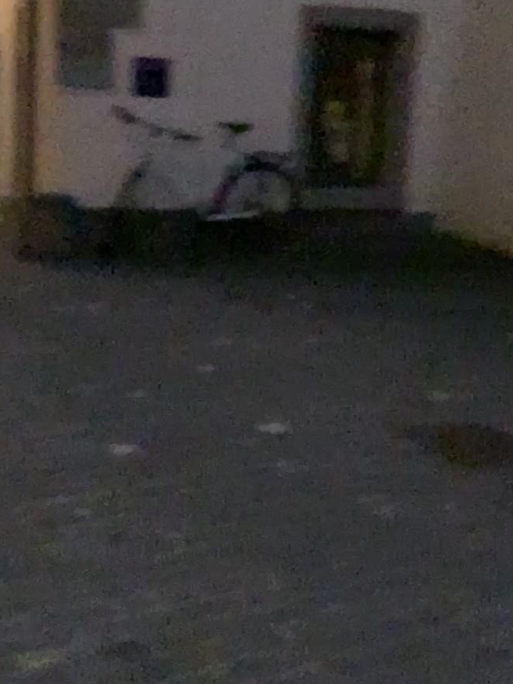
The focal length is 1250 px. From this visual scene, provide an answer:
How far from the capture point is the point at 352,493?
3.97 meters

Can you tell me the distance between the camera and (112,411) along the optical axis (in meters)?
4.89

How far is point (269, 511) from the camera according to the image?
3834 millimetres

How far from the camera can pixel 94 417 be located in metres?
4.81

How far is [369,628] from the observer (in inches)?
120
